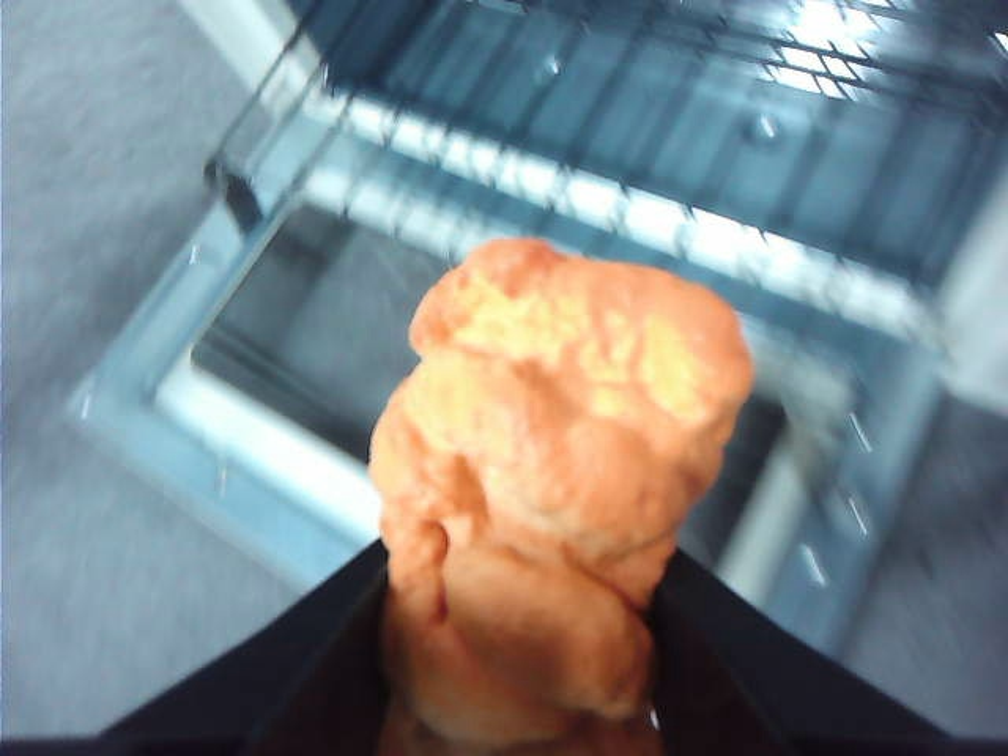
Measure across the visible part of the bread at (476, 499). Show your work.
True size ≈ 4.3 cm
Edge pixels: (369, 474), (674, 548)
Size in the image = sqrt((674 - 369)^2 + (548 - 474)^2) = 314 px
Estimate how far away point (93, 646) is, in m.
0.299
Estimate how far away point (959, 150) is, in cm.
27.4
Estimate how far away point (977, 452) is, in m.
0.247
